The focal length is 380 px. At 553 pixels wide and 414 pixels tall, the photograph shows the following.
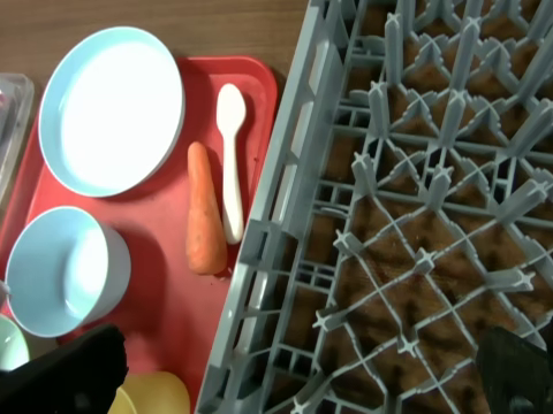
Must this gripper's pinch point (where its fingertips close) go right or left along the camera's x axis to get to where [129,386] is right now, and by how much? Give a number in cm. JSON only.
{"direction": "left", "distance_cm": 11.7}

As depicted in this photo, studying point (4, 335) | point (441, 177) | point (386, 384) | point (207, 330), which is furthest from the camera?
point (4, 335)

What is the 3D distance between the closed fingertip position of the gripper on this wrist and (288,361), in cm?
22.9

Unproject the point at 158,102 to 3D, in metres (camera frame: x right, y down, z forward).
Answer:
(-0.125, -0.111, 0.406)

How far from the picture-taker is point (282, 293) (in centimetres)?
31.1

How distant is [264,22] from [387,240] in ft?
0.87

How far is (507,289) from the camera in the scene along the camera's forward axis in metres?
0.25

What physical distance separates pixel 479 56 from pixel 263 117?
0.20 meters

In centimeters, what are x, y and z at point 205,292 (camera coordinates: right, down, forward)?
(-6.4, 7.9, 34.9)

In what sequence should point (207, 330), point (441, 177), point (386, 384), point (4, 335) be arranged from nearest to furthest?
point (441, 177)
point (386, 384)
point (207, 330)
point (4, 335)

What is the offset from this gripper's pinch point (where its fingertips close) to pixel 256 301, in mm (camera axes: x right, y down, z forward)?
(-20, 33, 173)

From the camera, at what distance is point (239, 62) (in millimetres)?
381

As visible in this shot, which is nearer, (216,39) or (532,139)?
(532,139)

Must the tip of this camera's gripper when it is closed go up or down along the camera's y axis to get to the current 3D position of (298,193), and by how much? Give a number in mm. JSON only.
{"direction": "up", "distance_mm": 45}

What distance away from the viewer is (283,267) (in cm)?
31.0

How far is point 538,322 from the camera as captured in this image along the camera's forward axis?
25.2 centimetres

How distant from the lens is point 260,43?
0.39 metres

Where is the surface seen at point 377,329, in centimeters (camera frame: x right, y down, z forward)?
(8.0, 9.7, 29.2)

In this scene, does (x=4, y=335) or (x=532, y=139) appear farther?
(x=4, y=335)

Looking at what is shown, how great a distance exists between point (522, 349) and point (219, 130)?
342 mm

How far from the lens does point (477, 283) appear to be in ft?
0.90

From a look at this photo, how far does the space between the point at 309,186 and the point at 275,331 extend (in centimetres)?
12.2

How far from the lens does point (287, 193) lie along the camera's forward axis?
0.921 ft

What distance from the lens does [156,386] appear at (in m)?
0.31

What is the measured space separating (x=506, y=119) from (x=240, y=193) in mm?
236

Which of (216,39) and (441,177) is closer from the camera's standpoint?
(441,177)

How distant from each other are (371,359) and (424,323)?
1.97 inches
